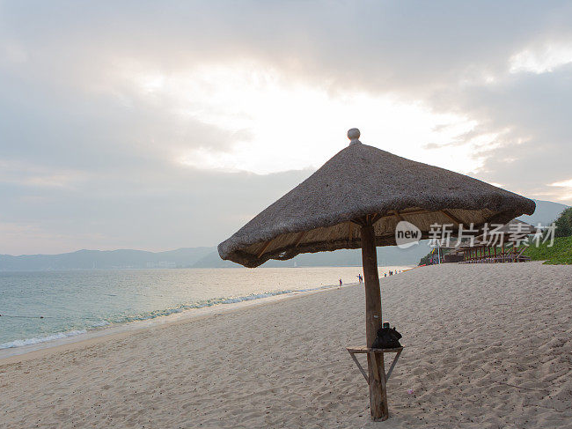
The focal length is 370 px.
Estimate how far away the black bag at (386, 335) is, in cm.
371.5
